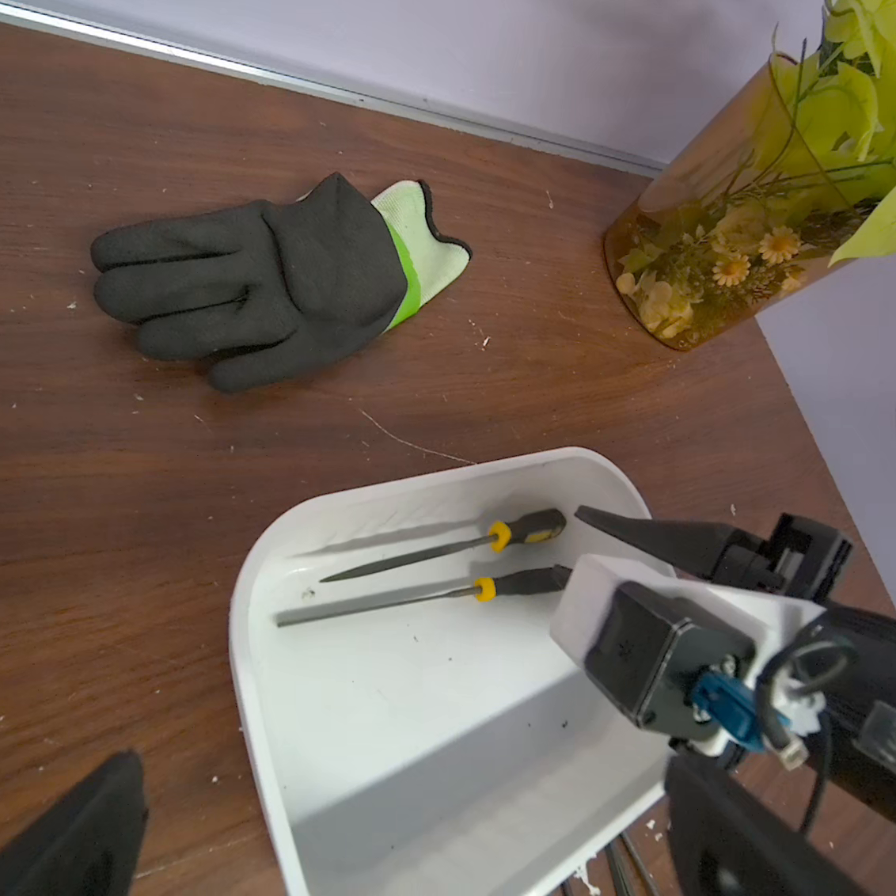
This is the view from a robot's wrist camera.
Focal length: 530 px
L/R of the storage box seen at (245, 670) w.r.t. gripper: Left
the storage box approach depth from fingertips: 6.9 cm
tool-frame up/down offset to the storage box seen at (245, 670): Down: 5.2 cm
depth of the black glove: 29.4 cm
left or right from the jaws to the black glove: Left
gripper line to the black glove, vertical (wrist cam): Up: 3.7 cm
